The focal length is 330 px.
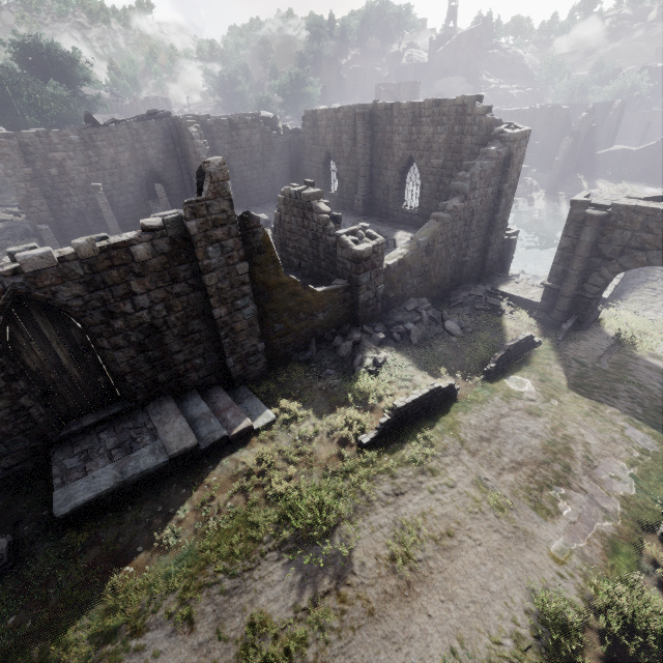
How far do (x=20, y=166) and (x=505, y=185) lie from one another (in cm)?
2723

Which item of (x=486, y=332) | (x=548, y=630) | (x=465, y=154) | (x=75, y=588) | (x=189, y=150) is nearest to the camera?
(x=548, y=630)

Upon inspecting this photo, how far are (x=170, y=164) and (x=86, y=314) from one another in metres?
21.2

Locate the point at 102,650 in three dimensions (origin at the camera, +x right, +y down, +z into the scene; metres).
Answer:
(-3.94, 5.47, 5.69)

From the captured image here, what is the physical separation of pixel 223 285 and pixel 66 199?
2012 cm

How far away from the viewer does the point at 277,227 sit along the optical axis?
16922 mm

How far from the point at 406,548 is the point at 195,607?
13.8 ft

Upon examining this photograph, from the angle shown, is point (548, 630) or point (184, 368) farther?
point (184, 368)

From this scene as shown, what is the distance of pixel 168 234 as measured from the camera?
27.3 ft

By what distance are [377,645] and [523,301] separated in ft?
53.0

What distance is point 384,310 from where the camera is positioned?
14977 mm

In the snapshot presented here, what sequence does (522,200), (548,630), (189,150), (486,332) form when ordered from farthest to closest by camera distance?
(522,200) → (189,150) → (486,332) → (548,630)

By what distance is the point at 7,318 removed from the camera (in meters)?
7.30

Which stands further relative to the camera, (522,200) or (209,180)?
(522,200)

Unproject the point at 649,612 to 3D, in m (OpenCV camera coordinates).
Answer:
(5.68, 5.03, 5.93)

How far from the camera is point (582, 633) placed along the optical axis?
584cm

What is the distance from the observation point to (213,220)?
862cm

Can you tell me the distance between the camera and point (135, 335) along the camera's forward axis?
8898 mm

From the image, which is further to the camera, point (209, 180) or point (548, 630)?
point (209, 180)

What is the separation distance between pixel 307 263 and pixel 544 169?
48.1 m

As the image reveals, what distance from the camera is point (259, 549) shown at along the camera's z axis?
6926mm

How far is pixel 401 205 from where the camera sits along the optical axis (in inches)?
883

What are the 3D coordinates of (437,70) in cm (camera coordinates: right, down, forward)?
(2438, -5983, 7612)
